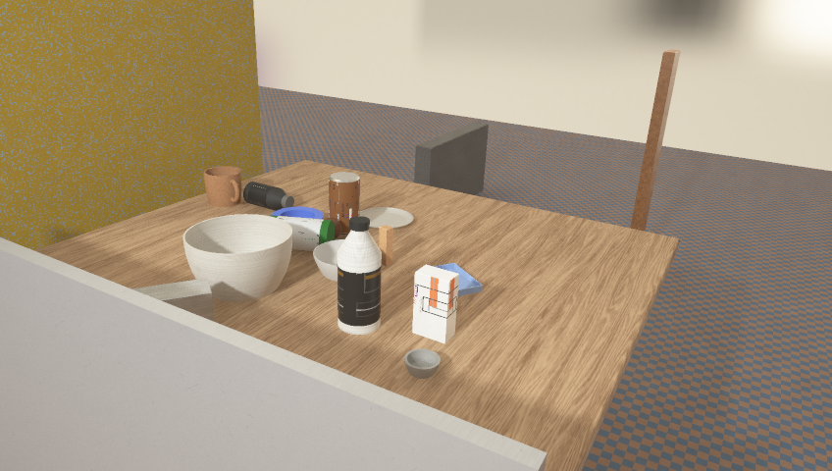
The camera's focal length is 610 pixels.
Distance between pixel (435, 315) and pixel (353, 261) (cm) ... 14.7 centimetres
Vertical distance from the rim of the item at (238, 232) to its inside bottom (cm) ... 9.4 centimetres
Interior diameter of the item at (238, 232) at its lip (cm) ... 17.4 centimetres
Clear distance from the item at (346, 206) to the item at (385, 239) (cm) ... 14.9 centimetres
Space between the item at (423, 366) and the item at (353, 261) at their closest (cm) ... 9.9 centimetres
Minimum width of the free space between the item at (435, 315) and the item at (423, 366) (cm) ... 5.5 centimetres
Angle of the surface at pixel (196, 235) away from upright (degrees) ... 4 deg
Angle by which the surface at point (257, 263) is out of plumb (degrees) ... 5 deg
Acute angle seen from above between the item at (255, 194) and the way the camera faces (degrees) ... 60 deg
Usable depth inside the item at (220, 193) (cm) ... 7.4 centimetres
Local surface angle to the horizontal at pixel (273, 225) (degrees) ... 87 deg
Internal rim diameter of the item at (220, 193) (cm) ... 7.7 centimetres
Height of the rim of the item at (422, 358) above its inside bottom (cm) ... 1.6 centimetres
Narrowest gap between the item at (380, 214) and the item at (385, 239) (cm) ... 14.7 centimetres
